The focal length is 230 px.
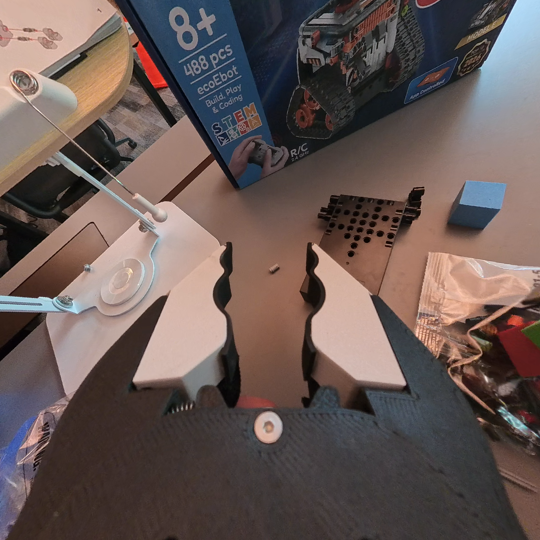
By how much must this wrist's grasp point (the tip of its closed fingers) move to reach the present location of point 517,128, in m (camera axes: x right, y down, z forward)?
(0.235, -0.118, 0.063)

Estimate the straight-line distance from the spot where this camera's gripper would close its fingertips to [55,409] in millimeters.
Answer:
226

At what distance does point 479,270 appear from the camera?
0.544 ft

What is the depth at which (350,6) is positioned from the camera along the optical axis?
6.89 inches

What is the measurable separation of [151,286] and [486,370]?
306 millimetres

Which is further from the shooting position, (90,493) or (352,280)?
(352,280)

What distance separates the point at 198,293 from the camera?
0.093 metres

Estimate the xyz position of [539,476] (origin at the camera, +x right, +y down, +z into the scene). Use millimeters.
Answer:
(145, 111, 122)

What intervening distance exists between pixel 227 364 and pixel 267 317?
0.455 feet

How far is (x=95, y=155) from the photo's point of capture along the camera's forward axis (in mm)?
1047

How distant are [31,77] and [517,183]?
34.5 cm

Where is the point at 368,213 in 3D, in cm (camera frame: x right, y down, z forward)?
(8.6, -4.9, 19.7)

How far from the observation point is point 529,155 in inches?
7.87

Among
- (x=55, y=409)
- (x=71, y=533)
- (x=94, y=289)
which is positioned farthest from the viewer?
(x=94, y=289)

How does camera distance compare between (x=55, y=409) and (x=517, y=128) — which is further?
(x=517, y=128)

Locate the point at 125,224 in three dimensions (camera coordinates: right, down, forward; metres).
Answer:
(-0.219, -0.068, 0.344)

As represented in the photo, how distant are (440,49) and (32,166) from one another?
1.194 ft

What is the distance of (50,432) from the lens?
179 millimetres

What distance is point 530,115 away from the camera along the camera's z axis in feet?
0.711

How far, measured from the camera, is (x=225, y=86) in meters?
0.195

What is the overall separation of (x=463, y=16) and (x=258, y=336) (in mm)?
347

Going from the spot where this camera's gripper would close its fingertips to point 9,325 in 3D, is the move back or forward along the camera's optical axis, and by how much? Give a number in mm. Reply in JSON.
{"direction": "forward", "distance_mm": 170}

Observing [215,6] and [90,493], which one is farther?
[215,6]

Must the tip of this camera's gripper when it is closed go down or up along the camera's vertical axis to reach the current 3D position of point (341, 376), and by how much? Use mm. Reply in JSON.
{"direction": "down", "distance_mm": 45}

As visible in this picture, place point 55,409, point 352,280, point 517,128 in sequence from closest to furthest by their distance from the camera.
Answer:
point 352,280
point 55,409
point 517,128

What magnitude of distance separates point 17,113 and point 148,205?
0.250 ft

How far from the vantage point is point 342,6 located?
17.4 cm
